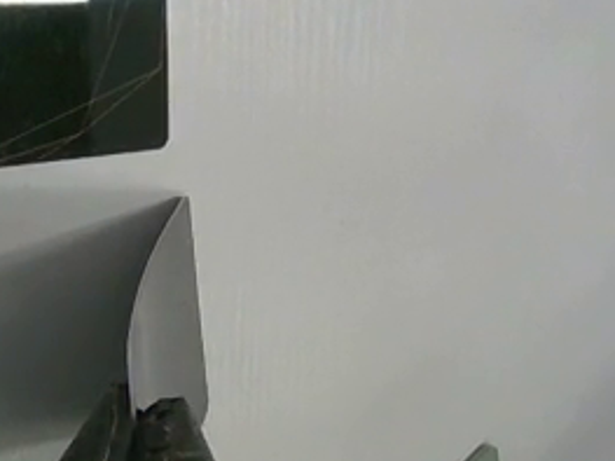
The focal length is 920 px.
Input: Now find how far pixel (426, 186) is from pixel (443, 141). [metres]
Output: 0.014 m.
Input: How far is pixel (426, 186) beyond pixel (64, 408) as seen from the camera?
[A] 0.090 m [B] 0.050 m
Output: [A]
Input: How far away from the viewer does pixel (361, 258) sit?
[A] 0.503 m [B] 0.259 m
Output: [B]
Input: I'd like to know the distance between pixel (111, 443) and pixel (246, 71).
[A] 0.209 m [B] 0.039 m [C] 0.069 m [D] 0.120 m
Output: [D]
